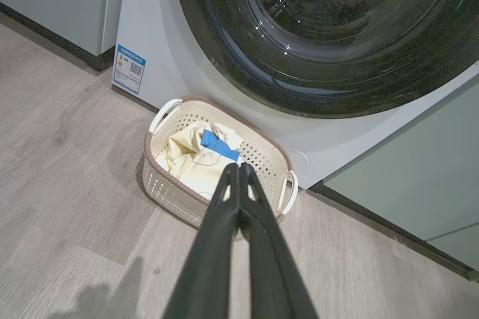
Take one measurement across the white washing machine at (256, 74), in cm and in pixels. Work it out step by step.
Real size ≈ 72.0 cm
Edge pixels: (114, 74), (476, 74)
Size in pixels = 476 - 114 = 362 px
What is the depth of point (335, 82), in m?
0.429
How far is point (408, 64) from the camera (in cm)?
37.4
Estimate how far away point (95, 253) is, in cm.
40.5
